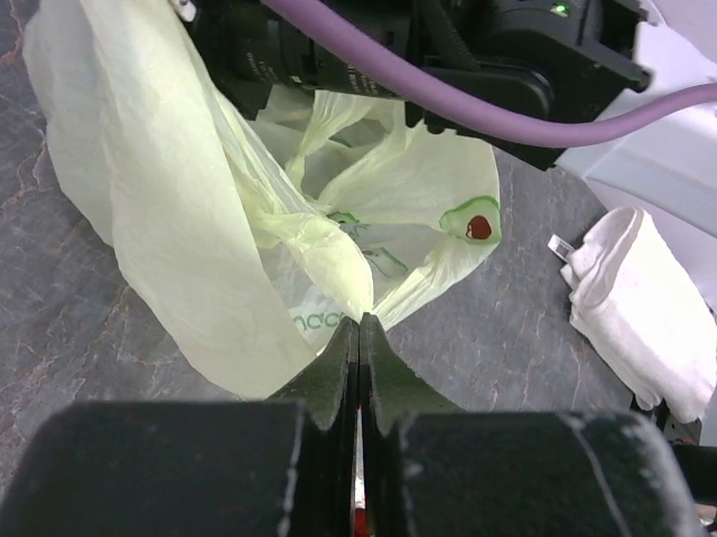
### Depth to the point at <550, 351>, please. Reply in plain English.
I'd estimate 48.6 centimetres.

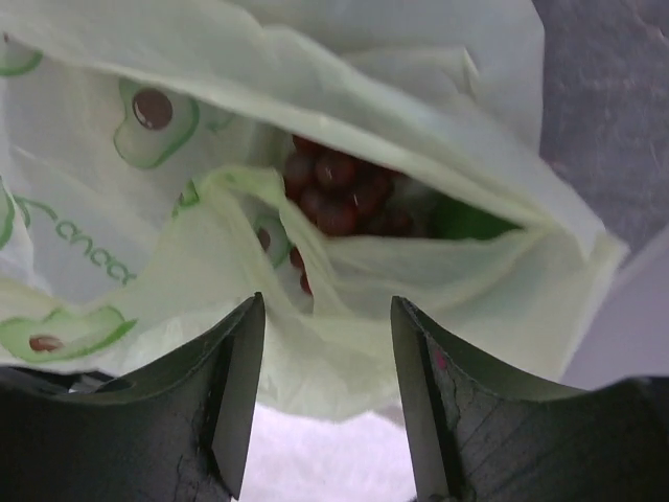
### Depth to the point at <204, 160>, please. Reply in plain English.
I'd estimate 24.1 centimetres.

